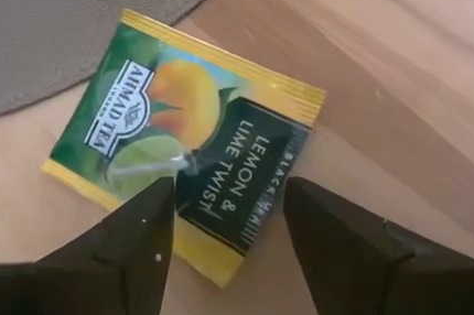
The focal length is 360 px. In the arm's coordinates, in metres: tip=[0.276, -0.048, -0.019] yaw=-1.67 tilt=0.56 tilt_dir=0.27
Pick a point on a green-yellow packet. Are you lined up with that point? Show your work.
Green-yellow packet: pixel (189, 116)
Where the gripper would land: (237, 192)
Offset right in the image ~ -0.013 m
Offset up in the image ~ 0.023 m
Image right, in the arm's axes = (cos(yaw), sin(yaw)) = (cos(-1.67), sin(-1.67)) = (-0.099, -0.995)
Image up, in the arm's axes = (-sin(yaw), cos(yaw)) = (0.995, -0.099)
Move = offset right * image right + offset up * image up = -0.013 * (-0.099, -0.995) + 0.023 * (0.995, -0.099) = (0.024, 0.011) m
Goal = tip + move = (0.276, -0.048) + (0.024, 0.011) = (0.300, -0.037) m
Length of the move = sqrt(0.024**2 + 0.011**2) = 0.026 m
Lined up (within 0.02 m)? 0.026 >= 0.02, so no
